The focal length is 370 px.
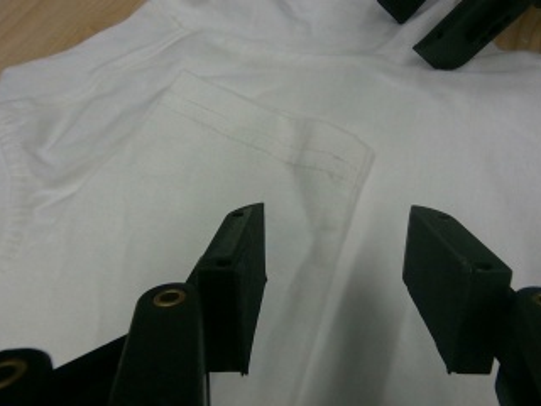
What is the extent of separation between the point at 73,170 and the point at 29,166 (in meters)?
0.02

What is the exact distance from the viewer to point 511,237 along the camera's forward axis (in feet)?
0.40

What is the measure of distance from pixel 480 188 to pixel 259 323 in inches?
3.76

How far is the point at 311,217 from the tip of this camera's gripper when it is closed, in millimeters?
25

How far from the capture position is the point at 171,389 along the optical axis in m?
0.05

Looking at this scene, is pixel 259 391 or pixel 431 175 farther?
pixel 431 175

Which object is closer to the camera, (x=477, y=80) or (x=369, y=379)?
(x=369, y=379)

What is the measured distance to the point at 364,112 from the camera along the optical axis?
0.524 feet

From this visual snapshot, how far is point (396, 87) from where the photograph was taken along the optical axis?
6.49 inches

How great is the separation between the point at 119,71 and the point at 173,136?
2.05 inches

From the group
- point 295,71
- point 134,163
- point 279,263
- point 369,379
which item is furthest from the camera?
point 295,71

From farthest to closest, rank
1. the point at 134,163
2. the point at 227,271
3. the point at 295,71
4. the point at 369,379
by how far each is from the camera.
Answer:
the point at 295,71 → the point at 134,163 → the point at 369,379 → the point at 227,271

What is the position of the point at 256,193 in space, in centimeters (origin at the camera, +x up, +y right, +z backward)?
(0.4, -0.5, -14.5)

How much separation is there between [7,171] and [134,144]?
0.05m

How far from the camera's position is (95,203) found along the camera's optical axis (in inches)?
5.81

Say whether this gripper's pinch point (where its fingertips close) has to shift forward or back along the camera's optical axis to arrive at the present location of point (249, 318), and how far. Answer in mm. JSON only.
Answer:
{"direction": "back", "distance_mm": 32}

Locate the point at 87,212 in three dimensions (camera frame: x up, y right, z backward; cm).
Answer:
(-0.4, -7.0, -14.6)

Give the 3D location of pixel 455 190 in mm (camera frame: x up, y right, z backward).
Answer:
(5, 71, -134)

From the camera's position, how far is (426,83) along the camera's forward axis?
0.535ft

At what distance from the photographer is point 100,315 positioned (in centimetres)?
12.5

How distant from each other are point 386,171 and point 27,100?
6.52 inches

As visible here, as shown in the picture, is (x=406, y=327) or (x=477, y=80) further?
(x=477, y=80)

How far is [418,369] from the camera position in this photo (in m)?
0.11

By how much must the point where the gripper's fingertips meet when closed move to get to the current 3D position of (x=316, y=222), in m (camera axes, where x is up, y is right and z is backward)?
(0.000, -0.001, -0.023)

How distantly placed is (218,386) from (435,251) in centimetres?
7.7

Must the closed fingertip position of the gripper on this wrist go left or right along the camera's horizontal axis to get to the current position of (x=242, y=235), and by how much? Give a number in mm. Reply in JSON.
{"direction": "left", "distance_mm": 25}

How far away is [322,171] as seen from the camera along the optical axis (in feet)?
0.48
